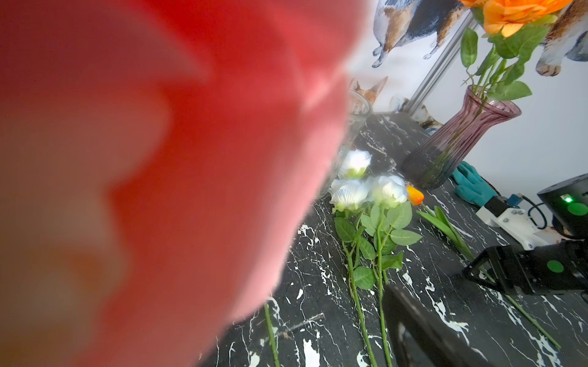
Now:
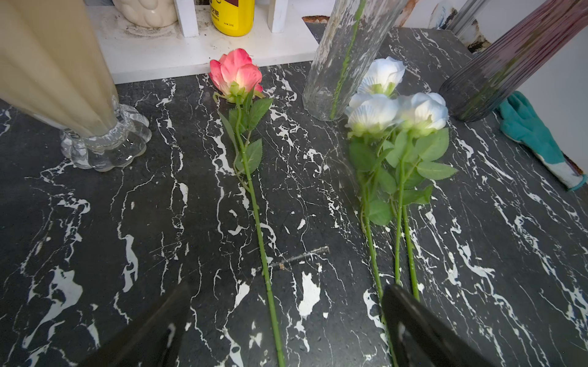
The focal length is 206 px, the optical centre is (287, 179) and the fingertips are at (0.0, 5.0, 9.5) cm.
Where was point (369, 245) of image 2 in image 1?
[357, 309]
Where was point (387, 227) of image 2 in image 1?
[371, 290]
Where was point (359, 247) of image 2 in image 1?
[350, 311]
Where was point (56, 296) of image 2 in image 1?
out of view
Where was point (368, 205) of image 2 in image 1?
[353, 272]
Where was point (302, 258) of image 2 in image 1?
[302, 326]
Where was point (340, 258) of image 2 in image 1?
[334, 323]
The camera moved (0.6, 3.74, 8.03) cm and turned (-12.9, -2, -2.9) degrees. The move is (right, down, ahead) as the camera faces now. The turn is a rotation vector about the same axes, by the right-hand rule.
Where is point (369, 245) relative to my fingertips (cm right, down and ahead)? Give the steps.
Same point in image 1: (357, 309)
Lens distortion: small, but non-square pixels can throw off triangulation
Depth by eye ~ 26.1 cm
Right of the camera ~ 10.4 cm
Down from the camera ~ 7.9 cm
Offset = (right, down, depth) - fingertips = (10.4, 7.9, 26.1) - (0.0, 5.0, 9.5) = (10.4, 2.9, 16.6) cm
Between the fingers? no
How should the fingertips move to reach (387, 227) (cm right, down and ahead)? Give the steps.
Same point in image 1: (371, 290)
Lens distortion: small, but non-square pixels can throw off triangulation
Depth by eye ~ 28.6 cm
Right of the camera ~ 13.9 cm
Down from the camera ~ 6.3 cm
Offset = (right, down, depth) - fingertips = (13.9, 6.3, 28.6) - (0.0, 5.0, 9.5) = (13.9, 1.3, 19.1) cm
Between the fingers? no
